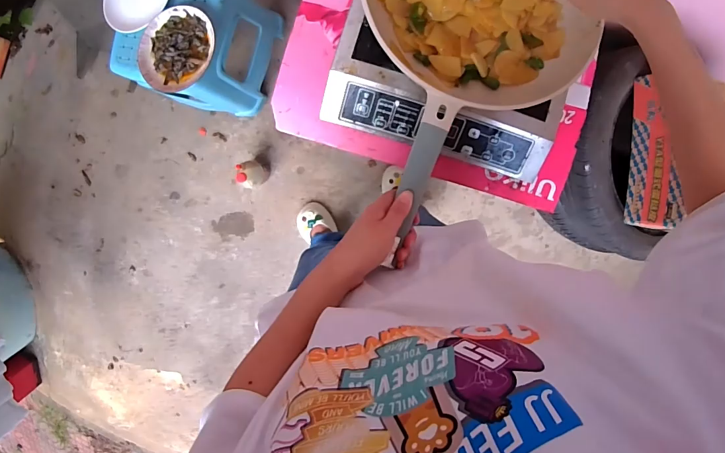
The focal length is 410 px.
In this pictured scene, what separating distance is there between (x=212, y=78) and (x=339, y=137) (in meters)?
0.449

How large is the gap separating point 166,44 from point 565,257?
4.943 feet

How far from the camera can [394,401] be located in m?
0.263

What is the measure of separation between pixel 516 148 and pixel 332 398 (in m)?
0.466

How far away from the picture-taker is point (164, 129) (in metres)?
1.367

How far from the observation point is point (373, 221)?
0.451m

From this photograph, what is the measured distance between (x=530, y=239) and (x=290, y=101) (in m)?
1.112

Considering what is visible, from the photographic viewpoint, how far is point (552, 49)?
0.493 m

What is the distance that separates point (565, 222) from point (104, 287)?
6.145ft

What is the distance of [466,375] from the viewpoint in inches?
9.82

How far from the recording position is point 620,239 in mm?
966

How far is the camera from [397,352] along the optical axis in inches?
11.96

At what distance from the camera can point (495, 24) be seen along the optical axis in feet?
1.625

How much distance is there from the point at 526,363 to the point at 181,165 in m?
1.405

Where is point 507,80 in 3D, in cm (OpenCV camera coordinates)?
(19.9, -20.0, 50.8)

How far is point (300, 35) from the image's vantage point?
0.624 m

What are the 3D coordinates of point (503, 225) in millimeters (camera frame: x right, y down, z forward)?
(504, 0, 1405)

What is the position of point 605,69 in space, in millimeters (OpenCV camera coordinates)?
(604, -384, 830)
